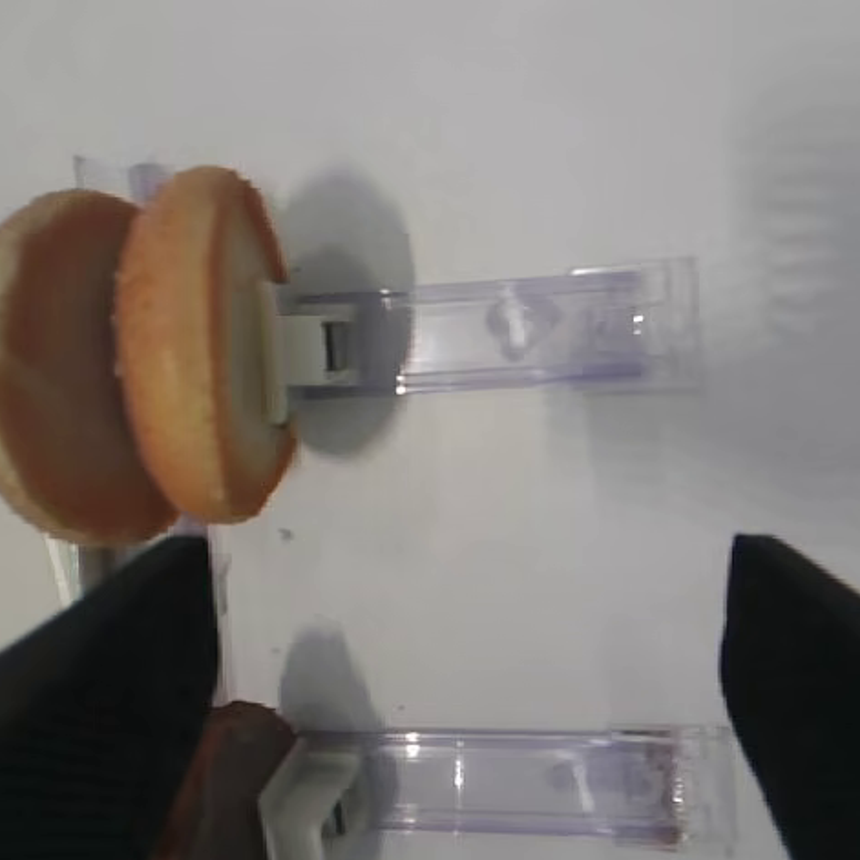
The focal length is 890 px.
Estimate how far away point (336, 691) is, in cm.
30.1
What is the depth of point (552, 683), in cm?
28.8
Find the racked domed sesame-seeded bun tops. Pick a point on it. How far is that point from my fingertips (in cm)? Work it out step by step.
Where the fingertips would meet: at (467, 593), depth ≈ 12.2 cm
Racked domed sesame-seeded bun tops: at (209, 342), depth ≈ 19.5 cm
Forward = object depth - fingertip depth = 19.5 - 12.2 = 7.3 cm
Right of the fingertips ≈ -5.7 cm
Down from the fingertips ≈ -4.0 cm
Distance = √(forward² + right² + down²) = √(7.3² + (-5.7)² + (-4.0)²) = 10.1 cm
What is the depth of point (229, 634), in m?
0.305
